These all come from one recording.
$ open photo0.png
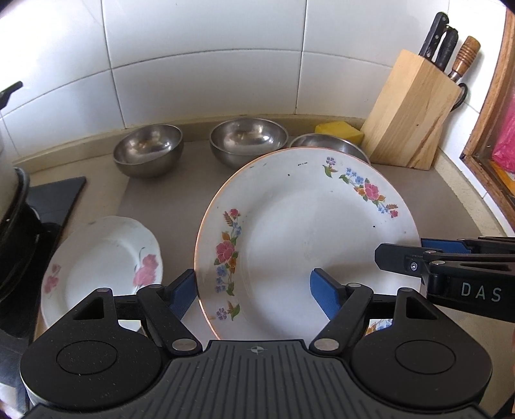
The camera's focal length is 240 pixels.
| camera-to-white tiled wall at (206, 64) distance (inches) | 12.8 |
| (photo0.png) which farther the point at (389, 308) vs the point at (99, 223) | point at (99, 223) |
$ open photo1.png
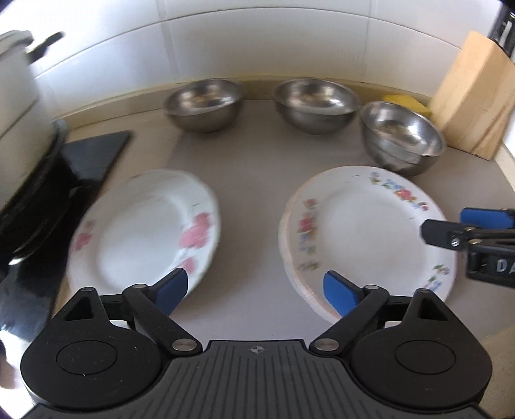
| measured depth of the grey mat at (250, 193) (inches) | 10.0 |
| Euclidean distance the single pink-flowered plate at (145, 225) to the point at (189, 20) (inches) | 12.4 |
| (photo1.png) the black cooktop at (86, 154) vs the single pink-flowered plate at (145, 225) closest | single pink-flowered plate |
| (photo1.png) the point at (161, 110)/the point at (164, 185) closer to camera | point at (164, 185) |
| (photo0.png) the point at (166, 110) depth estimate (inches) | 14.8 |
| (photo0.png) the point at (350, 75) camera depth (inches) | 14.3 |
